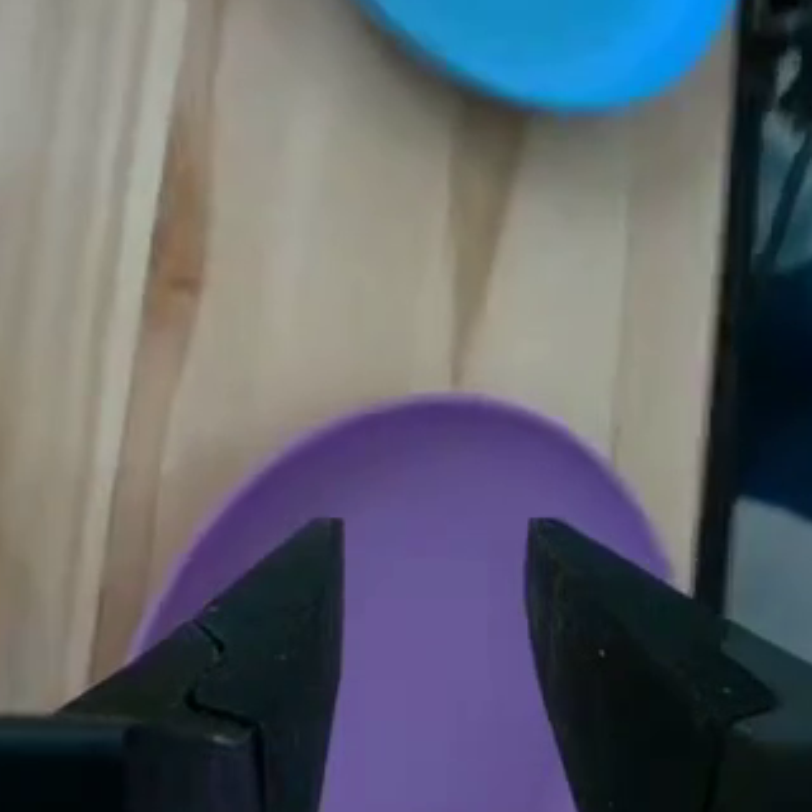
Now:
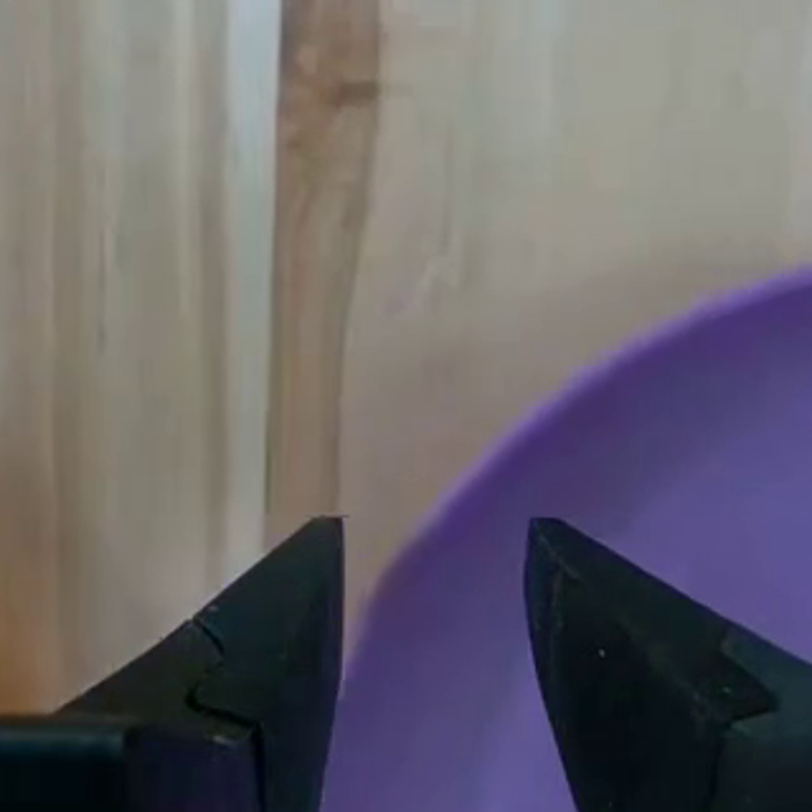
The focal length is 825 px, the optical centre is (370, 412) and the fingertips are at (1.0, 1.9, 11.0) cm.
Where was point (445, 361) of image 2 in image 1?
[224, 437]
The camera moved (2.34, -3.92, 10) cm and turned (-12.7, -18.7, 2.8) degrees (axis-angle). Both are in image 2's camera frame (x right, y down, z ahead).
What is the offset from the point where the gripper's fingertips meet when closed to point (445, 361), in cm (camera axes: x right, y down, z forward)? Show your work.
Same point in image 1: (224, 437)
Lens distortion: small
Corrected for the turn = (224, 437) rotated by (12.7, 18.7, -2.8) degrees = (493, 251)
Parallax in y = 251 − 361 = -110 px
Pixels from centre = 251 − 412 = -161 px
Depth = (focal length × move down − pixels from centre × move ahead) ÷ parallax = (825 × (-3.92) − (-161) × 10) ÷ (-110) = (-3234 − (-1610)) ÷ (-110) = -1624 ÷ (-110) = 14.8 cm
Right of the camera = (x − centre x) × depth ÷ focal length = (445 − 370) × 14.8 ÷ 825 = 1.3 cm
Down from the camera = (y − centre y) × depth ÷ focal length = (361 − 412) × 14.8 ÷ 825 = -0.9 cm
Offset = (right, down, depth) − fingertips = (1.3, -0.9, 14.8) − (1.0, 1.9, 11.0) = (0.3, -2.8, 3.8) cm
Between the fingers? no
